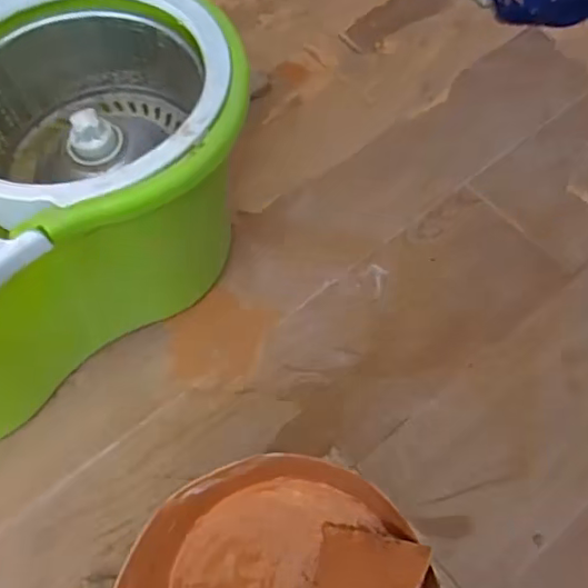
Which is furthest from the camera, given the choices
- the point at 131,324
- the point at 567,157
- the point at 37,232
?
the point at 567,157

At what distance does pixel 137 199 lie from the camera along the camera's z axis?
0.425 metres

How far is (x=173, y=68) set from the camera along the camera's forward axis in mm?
594

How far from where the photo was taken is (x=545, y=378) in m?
0.593

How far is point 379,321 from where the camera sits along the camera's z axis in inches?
24.66

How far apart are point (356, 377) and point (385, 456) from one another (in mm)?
76

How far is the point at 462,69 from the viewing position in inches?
31.01

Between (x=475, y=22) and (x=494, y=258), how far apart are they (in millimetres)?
361

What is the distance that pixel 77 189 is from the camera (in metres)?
0.417

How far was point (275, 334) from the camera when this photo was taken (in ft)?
2.035

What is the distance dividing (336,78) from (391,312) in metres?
0.322

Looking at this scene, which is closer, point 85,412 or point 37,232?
point 37,232

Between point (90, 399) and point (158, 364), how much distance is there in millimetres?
71

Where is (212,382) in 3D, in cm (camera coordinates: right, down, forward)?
(-7.6, 8.3, 59.1)

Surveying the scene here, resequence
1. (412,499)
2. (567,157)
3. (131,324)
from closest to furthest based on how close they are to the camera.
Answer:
(412,499)
(131,324)
(567,157)

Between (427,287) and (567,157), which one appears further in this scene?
(567,157)

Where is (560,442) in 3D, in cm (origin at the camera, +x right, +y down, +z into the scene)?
(23.5, 13.1, 56.5)

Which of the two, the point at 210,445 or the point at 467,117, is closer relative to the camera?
the point at 210,445

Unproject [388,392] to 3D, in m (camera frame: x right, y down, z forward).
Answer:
(0.087, 0.092, 0.592)

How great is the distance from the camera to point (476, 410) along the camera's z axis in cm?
58.2

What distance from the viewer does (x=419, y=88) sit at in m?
0.776

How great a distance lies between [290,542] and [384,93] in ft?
1.829

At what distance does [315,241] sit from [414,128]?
7.76 inches
